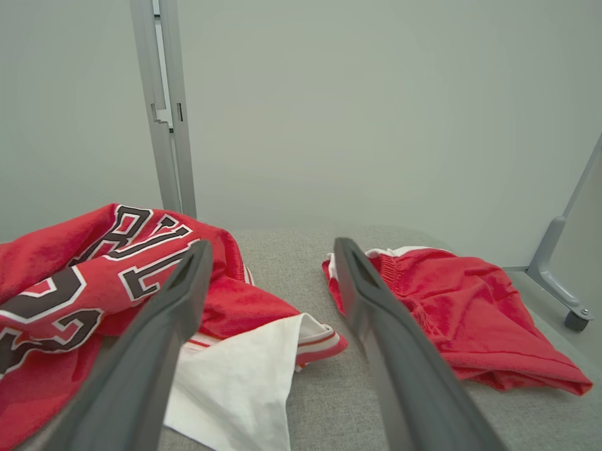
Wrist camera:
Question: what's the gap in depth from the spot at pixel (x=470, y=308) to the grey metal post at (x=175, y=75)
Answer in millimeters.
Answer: It's 296 mm farther away.

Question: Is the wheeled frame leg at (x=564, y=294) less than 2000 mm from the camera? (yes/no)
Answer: yes

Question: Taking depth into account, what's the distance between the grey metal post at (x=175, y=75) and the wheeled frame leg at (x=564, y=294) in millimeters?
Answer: It's about 1118 mm.

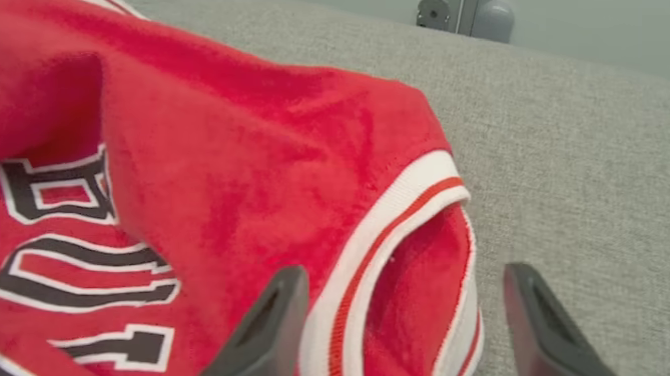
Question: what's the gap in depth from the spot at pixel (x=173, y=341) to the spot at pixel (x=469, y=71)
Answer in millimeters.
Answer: It's 119 mm farther away.

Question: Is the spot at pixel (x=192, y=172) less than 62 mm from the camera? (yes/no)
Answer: no

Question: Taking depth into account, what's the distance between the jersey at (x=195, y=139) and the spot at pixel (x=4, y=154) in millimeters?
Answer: It's about 74 mm.

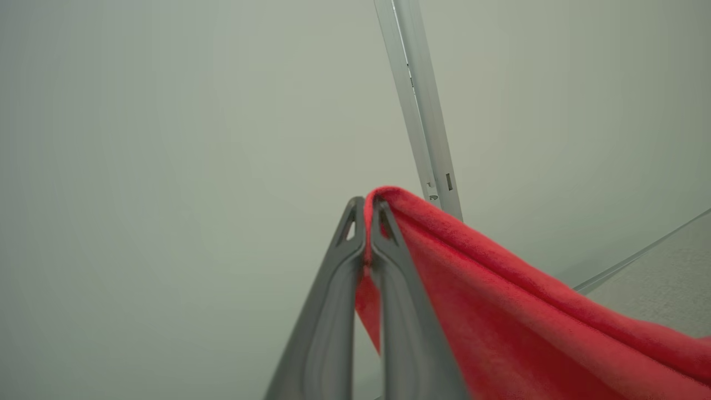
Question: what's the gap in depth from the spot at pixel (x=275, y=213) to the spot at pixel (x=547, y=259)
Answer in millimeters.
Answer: It's 180 mm farther away.

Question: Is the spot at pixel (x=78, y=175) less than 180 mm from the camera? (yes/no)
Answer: no

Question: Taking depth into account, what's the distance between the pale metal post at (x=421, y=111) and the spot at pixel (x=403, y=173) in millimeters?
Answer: It's about 115 mm.

